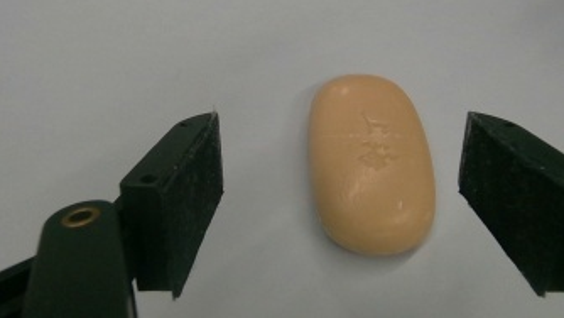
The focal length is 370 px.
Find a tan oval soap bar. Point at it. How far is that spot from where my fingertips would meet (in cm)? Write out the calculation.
Where the fingertips would meet: at (333, 139), depth ~ 11.4 cm
Tan oval soap bar: at (370, 159), depth ~ 16.1 cm
Ahead = object depth - fingertip depth = 16.1 - 11.4 = 4.7 cm
Right of the fingertips ~ 2.0 cm
Down from the fingertips ~ 1.2 cm
Straight-line distance = sqrt(ahead**2 + right**2 + down**2) = sqrt(4.7**2 + 2.0**2 + 1.2**2) = 5.2 cm
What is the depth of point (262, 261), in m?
0.160
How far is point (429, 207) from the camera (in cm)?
15.7
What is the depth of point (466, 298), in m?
0.156
